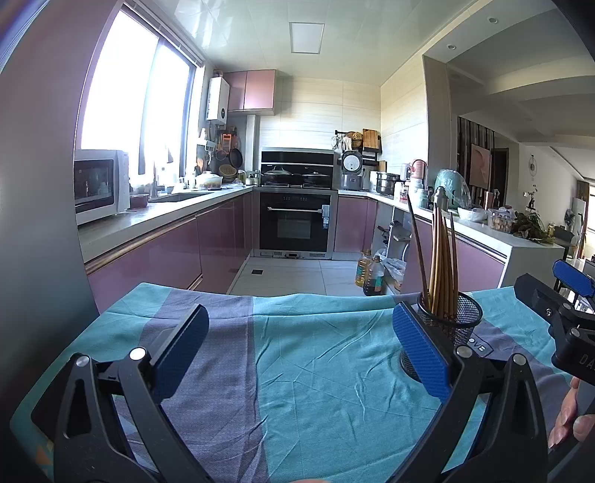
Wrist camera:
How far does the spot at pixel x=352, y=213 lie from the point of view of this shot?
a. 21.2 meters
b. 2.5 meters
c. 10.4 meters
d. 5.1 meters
b
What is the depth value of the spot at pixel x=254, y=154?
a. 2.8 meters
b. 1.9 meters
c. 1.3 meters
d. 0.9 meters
a
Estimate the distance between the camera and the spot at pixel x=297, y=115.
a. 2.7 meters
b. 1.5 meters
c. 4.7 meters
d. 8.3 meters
a
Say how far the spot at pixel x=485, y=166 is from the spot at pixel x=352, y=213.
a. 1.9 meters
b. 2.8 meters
b
